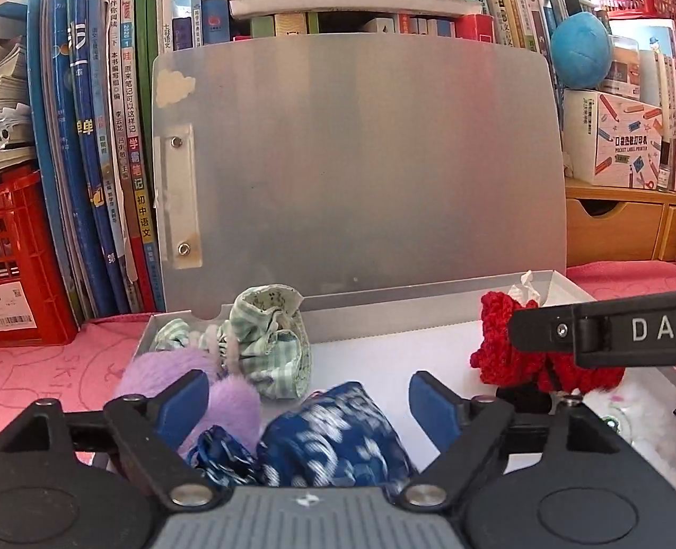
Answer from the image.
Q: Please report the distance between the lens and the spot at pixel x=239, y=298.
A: roughly 7.5 in
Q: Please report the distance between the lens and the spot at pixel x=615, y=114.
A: roughly 12.1 in
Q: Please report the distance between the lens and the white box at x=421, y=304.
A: roughly 10.6 in
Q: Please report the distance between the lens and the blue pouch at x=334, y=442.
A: roughly 5.4 in
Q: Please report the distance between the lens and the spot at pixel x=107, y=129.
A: roughly 9.3 in
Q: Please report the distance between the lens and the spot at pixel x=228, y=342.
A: roughly 7.8 in
